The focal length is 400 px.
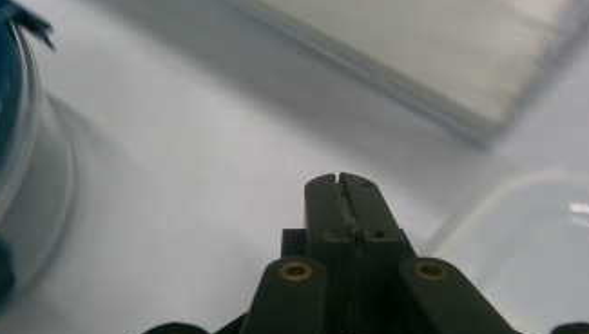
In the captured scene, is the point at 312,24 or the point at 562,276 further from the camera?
the point at 312,24

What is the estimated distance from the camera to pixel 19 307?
150 mm

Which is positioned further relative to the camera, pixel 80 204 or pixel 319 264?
pixel 80 204

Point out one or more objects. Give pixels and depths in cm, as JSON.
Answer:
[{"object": "tub", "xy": [573, 267], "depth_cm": 15.2}]

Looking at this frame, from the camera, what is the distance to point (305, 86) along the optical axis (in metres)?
0.20

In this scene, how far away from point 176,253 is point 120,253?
23 millimetres

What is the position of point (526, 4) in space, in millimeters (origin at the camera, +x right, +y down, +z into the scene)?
(117, -82, 198)

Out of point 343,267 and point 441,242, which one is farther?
point 441,242

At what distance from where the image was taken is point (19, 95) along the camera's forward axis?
117 millimetres

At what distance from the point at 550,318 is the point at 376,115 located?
11.0 cm

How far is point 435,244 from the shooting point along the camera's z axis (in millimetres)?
158

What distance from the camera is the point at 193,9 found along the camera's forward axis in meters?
0.22

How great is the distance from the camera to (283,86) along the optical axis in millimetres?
197

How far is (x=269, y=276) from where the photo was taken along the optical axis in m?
0.07

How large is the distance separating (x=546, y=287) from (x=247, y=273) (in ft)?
0.39

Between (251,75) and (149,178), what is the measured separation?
0.07 m

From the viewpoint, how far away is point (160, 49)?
0.685 feet

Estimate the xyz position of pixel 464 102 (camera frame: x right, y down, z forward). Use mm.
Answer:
(75, -28, 172)
